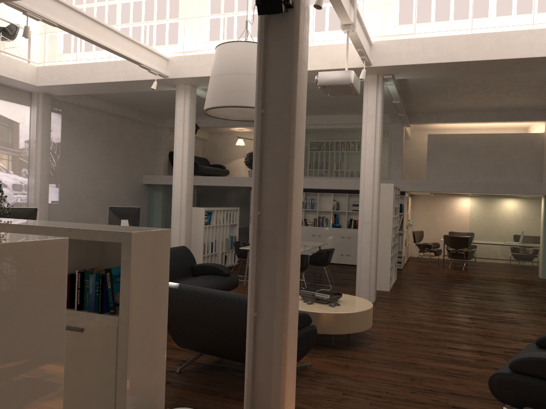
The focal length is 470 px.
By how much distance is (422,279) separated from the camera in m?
14.0

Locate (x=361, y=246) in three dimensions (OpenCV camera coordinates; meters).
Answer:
(1.96, 0.94, 10.43)

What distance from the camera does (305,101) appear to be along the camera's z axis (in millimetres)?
4624

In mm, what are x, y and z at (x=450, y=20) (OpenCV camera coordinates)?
(3847, -3985, 10230)

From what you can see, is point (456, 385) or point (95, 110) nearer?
point (456, 385)

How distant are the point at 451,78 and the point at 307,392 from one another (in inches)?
354

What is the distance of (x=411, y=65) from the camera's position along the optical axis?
953cm

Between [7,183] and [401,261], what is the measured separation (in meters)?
12.3

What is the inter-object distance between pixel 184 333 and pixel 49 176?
34.8 feet

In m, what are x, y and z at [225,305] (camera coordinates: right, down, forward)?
(-0.53, 1.12, 5.22)

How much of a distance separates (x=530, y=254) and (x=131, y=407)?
46.5ft

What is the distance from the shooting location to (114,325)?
3538mm

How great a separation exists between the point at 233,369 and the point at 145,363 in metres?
2.51

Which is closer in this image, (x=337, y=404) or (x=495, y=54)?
(x=337, y=404)

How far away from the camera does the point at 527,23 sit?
9678mm

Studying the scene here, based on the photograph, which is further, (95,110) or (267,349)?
(95,110)

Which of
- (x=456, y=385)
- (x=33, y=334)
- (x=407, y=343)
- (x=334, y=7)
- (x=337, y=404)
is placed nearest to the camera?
(x=33, y=334)

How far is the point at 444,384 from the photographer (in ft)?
19.1

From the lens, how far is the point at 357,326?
7054mm

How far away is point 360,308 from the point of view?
7.29 m

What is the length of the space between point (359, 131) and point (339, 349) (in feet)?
36.9

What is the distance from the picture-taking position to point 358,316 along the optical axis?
7053mm

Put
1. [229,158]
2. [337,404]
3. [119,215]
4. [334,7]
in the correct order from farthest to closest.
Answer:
1. [229,158]
2. [119,215]
3. [334,7]
4. [337,404]
